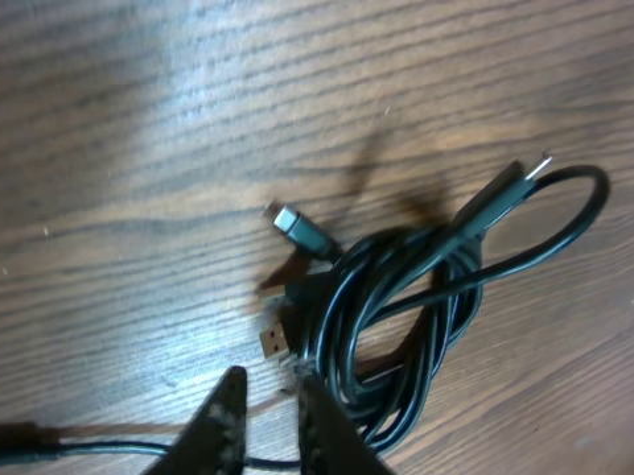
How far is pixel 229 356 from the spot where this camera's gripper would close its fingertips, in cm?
9.6

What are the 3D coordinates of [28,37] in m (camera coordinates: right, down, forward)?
(-0.085, -0.059, 0.118)

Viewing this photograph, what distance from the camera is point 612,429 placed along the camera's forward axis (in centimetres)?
35.3

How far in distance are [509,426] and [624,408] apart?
4.82 inches

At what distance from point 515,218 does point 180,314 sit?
6.77 inches

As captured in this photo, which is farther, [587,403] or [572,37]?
[587,403]

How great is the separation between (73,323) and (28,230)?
3.9 cm

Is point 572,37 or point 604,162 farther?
point 604,162

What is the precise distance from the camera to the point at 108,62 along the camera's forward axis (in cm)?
12.9

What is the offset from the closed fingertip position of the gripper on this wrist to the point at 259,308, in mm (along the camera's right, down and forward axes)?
(-15, -4, 88)

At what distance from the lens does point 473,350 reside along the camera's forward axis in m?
0.251

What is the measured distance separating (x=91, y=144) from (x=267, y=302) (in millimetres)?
93

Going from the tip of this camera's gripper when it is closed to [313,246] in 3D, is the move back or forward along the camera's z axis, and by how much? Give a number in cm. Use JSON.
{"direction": "forward", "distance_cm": 8.5}

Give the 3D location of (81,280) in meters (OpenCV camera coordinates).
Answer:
(-0.085, 0.015, 0.147)

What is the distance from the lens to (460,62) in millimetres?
183

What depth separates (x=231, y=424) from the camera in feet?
0.223

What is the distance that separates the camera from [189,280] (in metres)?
0.165

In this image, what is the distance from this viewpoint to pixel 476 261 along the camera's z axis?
0.194 metres

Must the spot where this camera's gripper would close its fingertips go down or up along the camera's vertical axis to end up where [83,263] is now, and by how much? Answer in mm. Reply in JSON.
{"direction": "up", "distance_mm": 25}

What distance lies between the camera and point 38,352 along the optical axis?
0.149 meters

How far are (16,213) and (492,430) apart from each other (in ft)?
0.963

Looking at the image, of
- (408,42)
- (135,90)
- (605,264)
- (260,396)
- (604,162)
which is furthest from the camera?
(605,264)

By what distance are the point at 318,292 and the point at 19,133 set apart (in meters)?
0.121

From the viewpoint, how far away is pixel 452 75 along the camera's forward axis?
184 mm

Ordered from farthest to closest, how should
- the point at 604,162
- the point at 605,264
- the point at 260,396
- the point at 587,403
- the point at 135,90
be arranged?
1. the point at 587,403
2. the point at 605,264
3. the point at 604,162
4. the point at 260,396
5. the point at 135,90

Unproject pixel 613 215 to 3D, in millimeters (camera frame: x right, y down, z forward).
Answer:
(170, -13, 262)

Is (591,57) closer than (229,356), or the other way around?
(229,356)
